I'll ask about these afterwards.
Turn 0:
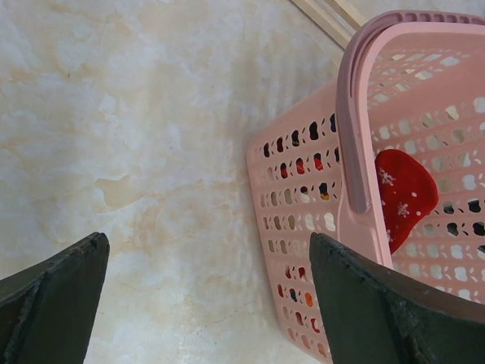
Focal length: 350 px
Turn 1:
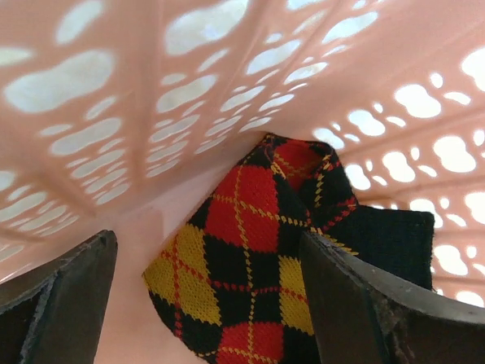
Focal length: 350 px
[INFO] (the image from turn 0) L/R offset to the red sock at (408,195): 7.9 inches right
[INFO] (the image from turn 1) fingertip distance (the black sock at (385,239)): 2.8 inches
